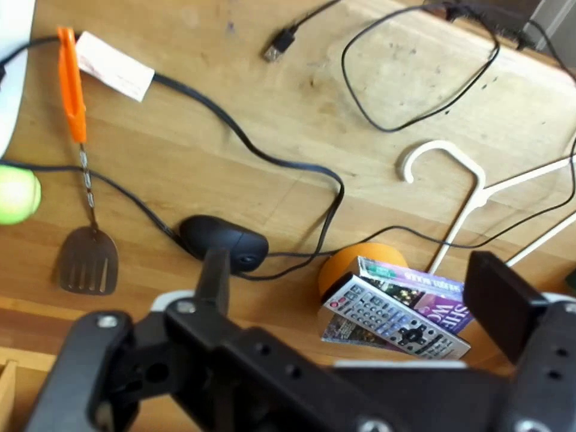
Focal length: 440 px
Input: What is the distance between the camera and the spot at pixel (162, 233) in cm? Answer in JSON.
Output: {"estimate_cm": 51.3}
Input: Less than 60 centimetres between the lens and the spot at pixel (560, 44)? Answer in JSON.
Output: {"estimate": false}
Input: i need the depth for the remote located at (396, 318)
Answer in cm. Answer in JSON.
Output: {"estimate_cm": 49.4}
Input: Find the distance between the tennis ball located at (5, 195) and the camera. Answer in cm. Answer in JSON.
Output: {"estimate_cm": 40.3}
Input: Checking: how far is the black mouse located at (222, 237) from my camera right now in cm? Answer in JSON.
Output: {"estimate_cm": 49.6}
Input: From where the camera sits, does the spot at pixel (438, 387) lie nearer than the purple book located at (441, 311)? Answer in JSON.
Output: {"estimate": true}
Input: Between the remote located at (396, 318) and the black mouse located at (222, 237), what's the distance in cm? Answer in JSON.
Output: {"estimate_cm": 21.4}
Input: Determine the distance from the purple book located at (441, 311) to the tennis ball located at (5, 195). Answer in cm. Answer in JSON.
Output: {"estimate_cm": 48.2}
